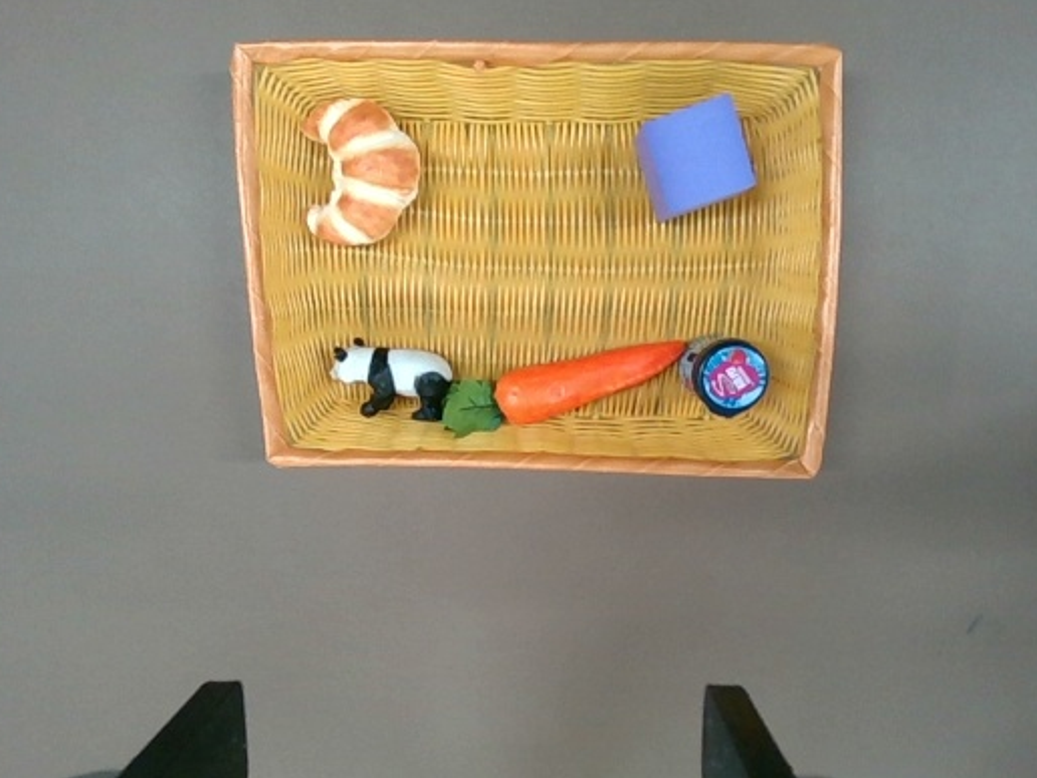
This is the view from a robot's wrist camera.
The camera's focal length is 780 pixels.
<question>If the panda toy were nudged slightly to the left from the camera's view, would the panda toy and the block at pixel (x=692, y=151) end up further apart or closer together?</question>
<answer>further apart</answer>
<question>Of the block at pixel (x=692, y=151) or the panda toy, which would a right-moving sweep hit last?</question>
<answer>the block</answer>
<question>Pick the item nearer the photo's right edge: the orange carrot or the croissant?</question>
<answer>the orange carrot</answer>
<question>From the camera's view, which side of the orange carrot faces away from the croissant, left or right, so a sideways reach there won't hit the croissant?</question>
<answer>right</answer>
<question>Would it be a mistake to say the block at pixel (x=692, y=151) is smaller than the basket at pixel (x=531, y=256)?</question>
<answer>no</answer>
